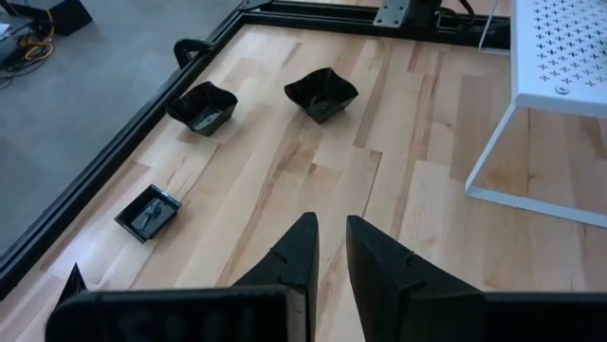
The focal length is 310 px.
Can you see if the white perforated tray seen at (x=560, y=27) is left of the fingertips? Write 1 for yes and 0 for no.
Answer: 0
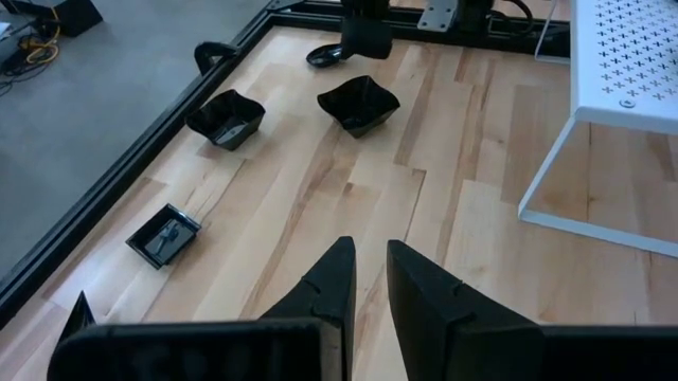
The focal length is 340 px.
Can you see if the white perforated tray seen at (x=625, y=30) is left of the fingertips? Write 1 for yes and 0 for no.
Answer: 0
